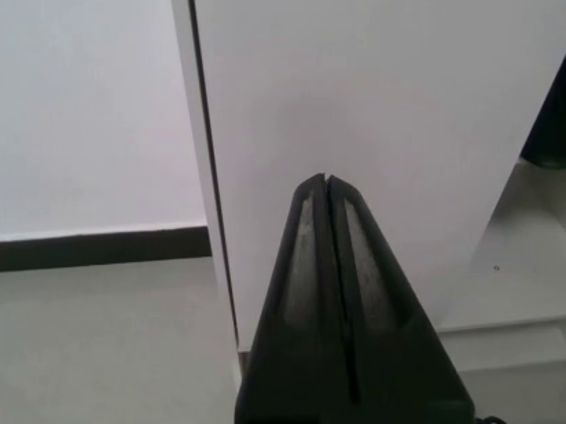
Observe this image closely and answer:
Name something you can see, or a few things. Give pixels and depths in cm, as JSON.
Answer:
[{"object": "closed door", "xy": [374, 66], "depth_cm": 26.4}]

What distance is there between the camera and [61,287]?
71.0cm

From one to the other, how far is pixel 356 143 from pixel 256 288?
6.48 inches

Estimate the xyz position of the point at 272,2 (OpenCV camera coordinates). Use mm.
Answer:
(-5, -107, 229)

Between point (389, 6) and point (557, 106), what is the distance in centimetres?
32.7

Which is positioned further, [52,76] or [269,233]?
[52,76]

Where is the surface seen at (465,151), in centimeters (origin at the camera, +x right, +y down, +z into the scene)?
(13.1, -4.3, 32.3)

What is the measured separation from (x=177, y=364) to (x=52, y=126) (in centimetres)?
35.3

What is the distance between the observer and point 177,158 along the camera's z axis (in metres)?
0.62

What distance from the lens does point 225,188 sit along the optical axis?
311 mm

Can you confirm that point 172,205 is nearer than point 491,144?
No

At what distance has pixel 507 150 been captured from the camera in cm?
32.9

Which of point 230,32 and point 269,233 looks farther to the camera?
point 269,233

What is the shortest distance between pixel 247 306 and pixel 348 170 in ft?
0.56

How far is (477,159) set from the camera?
0.33 metres

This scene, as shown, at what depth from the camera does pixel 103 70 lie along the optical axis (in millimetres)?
524

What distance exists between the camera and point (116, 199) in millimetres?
658

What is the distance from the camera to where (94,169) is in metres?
0.62
